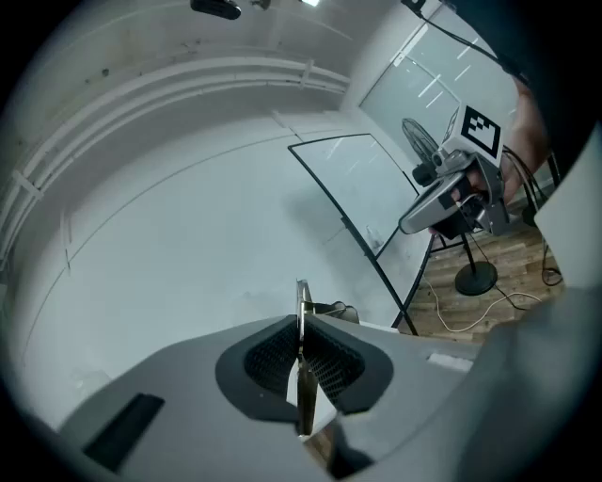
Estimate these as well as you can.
Does the surface at (x=331, y=131) lie farther from the camera than the surface at (x=372, y=302)?
Yes.
Is the surface at (x=409, y=164) nearer to the point the photo was taken from than the surface at (x=398, y=269)?
No.
How far is it from the surface at (x=292, y=234) over to the surface at (x=384, y=130)? (Unit: m) A rough figure will do.
2.3 m.
Please identify which of the surface at (x=292, y=234) and the surface at (x=390, y=171) is nearest the camera.
The surface at (x=292, y=234).
Estimate depth: the surface at (x=384, y=130). (Unit: m) A rough figure will do.
1.7 m.
